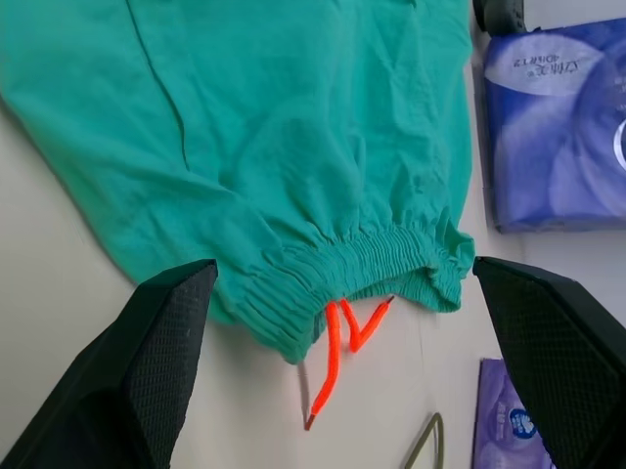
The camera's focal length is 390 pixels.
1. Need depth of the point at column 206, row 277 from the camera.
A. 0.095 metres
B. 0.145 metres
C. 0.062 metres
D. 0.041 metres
A
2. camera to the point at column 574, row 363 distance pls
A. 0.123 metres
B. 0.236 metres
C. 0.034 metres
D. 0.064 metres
D
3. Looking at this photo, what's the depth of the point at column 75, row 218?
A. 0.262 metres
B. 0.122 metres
B
